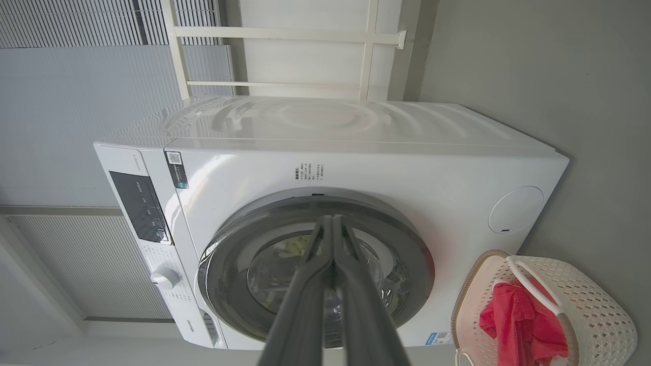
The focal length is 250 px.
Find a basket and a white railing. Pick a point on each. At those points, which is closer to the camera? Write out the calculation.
Basket: at (595, 322), depth ≈ 29.3 cm
White railing: at (367, 37), depth ≈ 94.2 cm
Compare the depths: 29.3 < 94.2
Answer: basket
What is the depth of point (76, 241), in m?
1.326
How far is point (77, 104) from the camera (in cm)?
101.1
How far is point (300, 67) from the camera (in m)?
1.014
